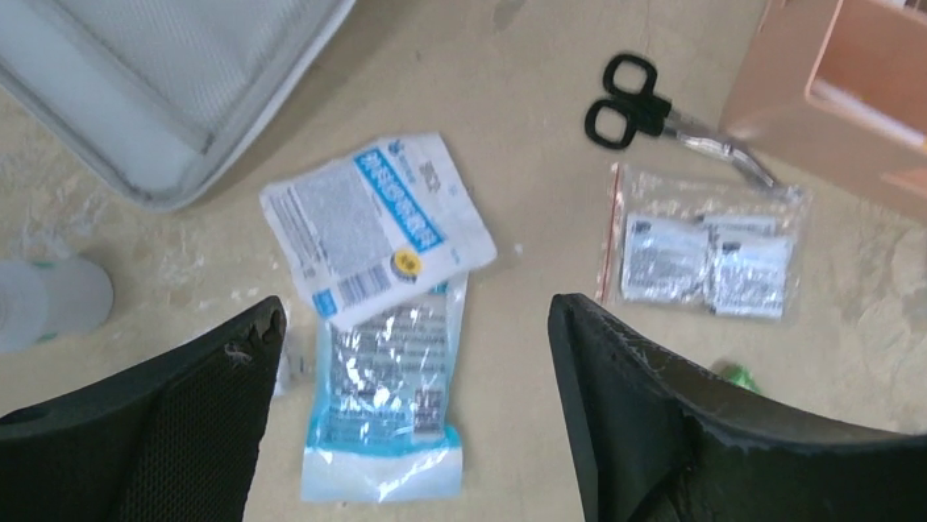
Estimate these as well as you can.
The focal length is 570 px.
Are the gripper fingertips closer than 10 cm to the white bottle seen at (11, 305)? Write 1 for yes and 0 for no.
0
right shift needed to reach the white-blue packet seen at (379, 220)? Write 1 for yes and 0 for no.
0
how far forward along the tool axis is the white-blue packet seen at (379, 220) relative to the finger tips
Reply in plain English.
The fingertips would come level with the white-blue packet seen at (379, 220) after a forward move of 0.135 m.
